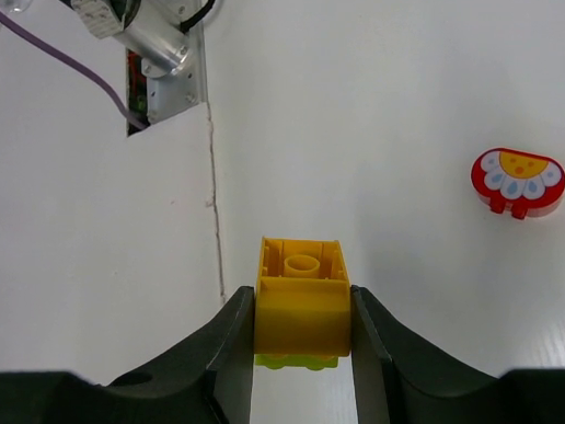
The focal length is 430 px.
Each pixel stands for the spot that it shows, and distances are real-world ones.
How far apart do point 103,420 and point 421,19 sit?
1.419 feet

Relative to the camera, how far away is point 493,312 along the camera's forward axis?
312 millimetres

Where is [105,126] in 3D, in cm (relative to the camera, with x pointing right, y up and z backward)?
(-23.7, 11.4, -60.1)

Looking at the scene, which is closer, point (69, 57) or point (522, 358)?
point (522, 358)

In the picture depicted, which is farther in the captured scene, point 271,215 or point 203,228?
point 203,228

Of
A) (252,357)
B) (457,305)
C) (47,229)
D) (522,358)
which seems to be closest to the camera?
(252,357)

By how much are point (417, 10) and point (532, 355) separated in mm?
316

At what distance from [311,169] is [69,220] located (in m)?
0.36

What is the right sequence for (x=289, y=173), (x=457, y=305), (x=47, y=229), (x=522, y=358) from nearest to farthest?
(x=522, y=358) < (x=457, y=305) < (x=289, y=173) < (x=47, y=229)

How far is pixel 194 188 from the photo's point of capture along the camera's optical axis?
49.2cm

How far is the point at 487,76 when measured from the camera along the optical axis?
354 mm

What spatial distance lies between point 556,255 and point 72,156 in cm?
60.1

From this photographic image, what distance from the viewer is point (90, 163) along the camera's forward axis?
601 millimetres

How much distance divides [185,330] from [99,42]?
17.58 inches

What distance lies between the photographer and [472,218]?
1.099 feet

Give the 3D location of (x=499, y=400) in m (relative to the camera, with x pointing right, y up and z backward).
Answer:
(0.021, -0.018, -0.039)

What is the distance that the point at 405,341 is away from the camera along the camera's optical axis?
93 mm

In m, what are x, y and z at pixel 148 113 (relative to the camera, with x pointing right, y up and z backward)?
(-0.166, 0.122, -0.555)

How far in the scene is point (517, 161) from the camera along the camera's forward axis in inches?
11.77

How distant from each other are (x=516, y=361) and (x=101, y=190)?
511 mm

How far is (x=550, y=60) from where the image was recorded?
331 millimetres

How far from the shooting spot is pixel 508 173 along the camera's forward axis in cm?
30.0

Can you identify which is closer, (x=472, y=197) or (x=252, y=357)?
(x=252, y=357)
